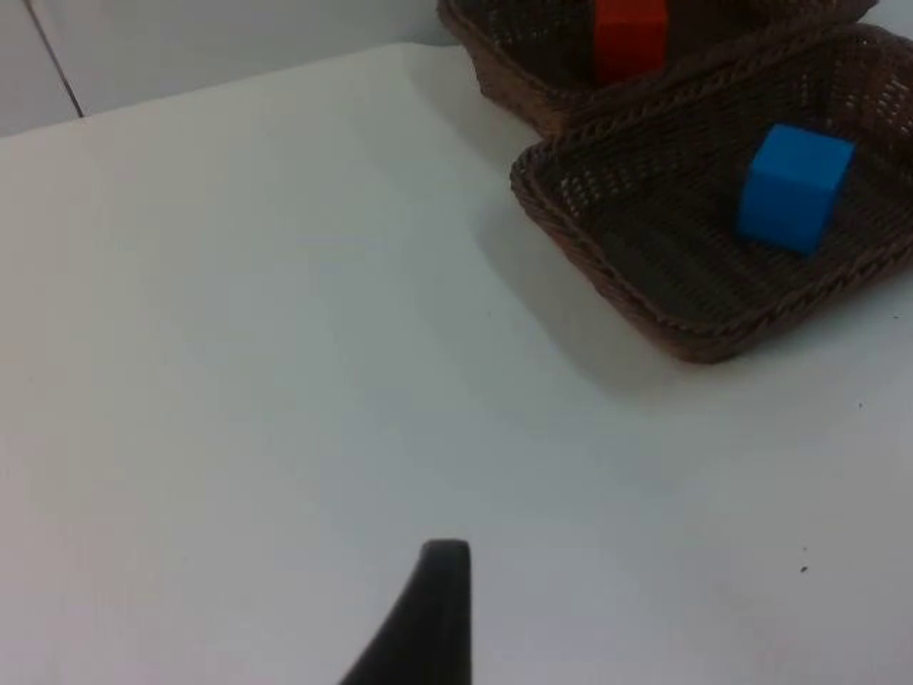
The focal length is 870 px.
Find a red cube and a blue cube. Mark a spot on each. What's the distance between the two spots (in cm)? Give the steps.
Red cube: at (629, 36), depth ≈ 62.3 cm
Blue cube: at (793, 187), depth ≈ 51.0 cm
Gap in the image plane ≈ 14.8 cm
Depth gap = 62.3 - 51.0 = 11.3 cm
Distance = sqrt(gap in the image plane^2 + depth gap^2) = sqrt(14.8^2 + 11.3^2) = 18.6 cm
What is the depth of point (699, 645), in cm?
40.4
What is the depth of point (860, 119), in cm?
60.8
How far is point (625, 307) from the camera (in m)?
0.458
